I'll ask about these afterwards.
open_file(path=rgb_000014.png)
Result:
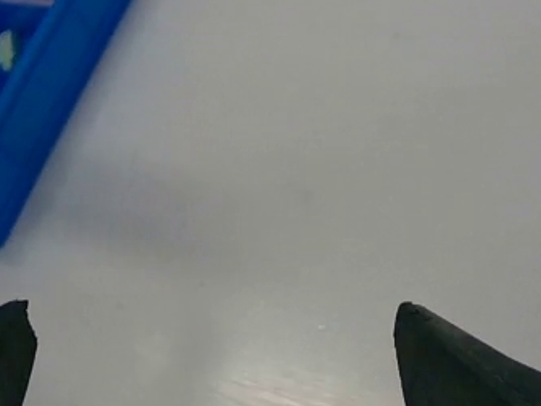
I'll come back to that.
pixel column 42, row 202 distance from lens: 0.613 metres.
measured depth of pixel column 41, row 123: 0.612 metres.
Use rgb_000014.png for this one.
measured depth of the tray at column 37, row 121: 0.607 metres.
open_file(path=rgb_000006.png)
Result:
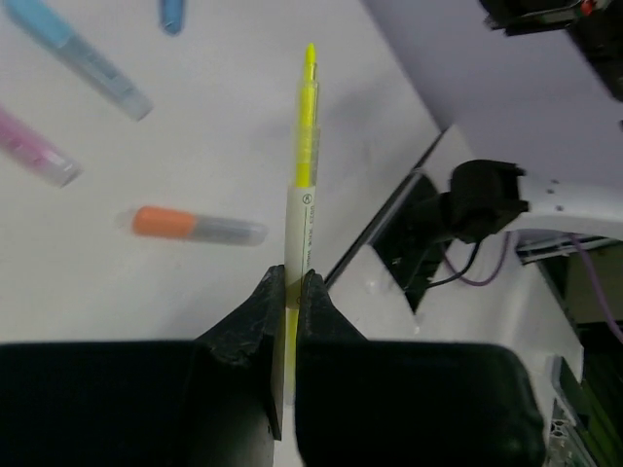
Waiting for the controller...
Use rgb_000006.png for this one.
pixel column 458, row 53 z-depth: 0.640 metres.
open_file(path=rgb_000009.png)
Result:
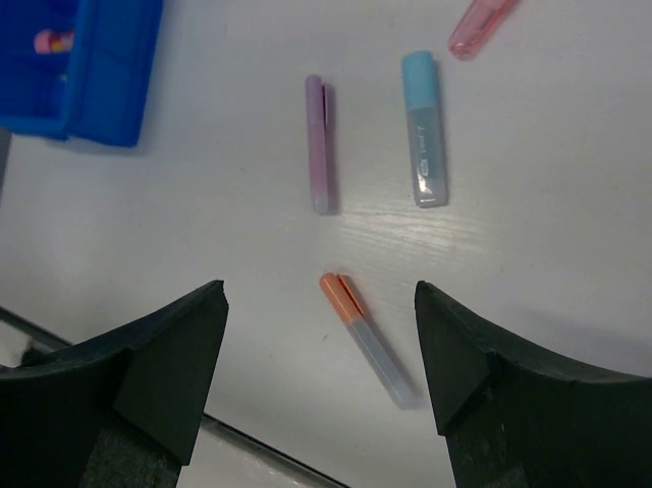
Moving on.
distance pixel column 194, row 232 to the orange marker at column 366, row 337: 0.212 metres.
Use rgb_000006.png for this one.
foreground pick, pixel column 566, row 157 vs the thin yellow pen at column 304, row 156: The thin yellow pen at column 304, row 156.
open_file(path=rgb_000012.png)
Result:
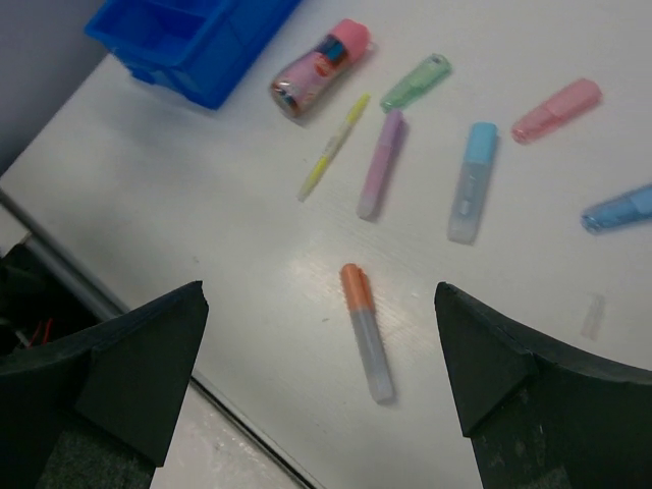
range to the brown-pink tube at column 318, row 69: 0.433 metres.
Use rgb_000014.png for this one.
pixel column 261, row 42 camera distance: 0.611 metres.
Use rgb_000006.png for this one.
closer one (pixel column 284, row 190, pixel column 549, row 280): Pixel column 284, row 190.
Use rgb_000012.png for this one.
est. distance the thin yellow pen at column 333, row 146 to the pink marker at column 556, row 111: 0.214 metres.
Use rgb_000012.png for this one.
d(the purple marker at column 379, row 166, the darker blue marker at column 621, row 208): 0.205 metres.
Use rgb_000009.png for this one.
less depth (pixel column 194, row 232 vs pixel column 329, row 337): Pixel column 329, row 337.
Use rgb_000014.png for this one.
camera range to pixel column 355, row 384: 0.445 metres.
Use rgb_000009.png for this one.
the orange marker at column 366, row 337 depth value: 0.303 metres.
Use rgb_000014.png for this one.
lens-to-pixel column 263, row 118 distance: 0.571 metres.
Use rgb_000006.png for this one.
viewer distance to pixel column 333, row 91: 0.522 metres.
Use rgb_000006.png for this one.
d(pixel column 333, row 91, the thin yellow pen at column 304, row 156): 0.426 metres.
